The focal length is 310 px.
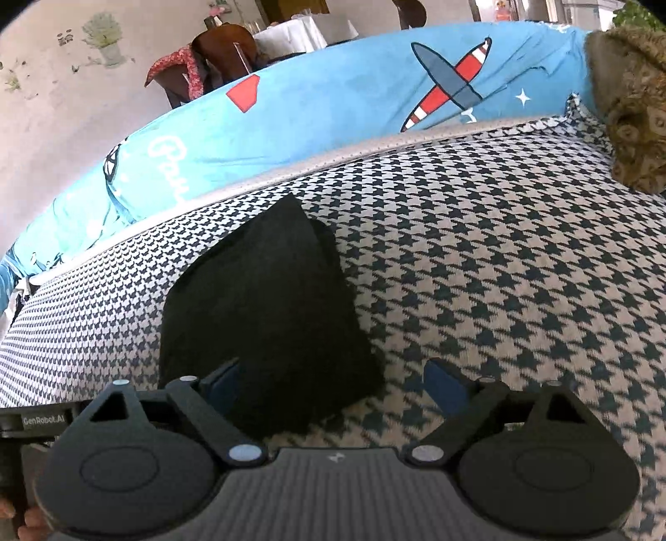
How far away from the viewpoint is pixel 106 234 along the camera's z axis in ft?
1.775

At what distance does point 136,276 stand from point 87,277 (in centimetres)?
22.7

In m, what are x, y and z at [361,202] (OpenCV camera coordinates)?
(0.027, -0.093, 0.320)

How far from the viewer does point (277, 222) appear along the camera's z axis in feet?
0.887

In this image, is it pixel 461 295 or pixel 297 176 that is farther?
pixel 297 176

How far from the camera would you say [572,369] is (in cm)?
14.1

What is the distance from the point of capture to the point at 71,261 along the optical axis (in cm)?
57.0

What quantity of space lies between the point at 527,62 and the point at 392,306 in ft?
1.390

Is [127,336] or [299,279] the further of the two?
[127,336]

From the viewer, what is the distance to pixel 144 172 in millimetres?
464

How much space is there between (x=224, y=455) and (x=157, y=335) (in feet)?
0.995

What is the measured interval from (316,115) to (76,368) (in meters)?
0.501

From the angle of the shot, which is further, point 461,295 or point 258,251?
point 258,251

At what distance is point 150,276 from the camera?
37.9cm

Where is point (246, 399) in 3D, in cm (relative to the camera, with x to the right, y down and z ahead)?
(-5.7, 7.1, 18.6)

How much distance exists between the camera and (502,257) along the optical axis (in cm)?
21.5

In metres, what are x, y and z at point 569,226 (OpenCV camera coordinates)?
(0.201, -0.054, 0.207)

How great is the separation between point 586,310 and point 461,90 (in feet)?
1.139

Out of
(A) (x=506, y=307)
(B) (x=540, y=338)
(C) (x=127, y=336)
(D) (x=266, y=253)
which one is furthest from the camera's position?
(C) (x=127, y=336)

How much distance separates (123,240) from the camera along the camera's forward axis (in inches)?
20.24

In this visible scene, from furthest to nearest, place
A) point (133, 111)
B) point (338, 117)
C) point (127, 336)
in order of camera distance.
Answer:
point (133, 111)
point (338, 117)
point (127, 336)

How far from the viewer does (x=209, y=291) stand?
0.258 meters

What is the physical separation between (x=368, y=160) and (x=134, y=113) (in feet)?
5.875
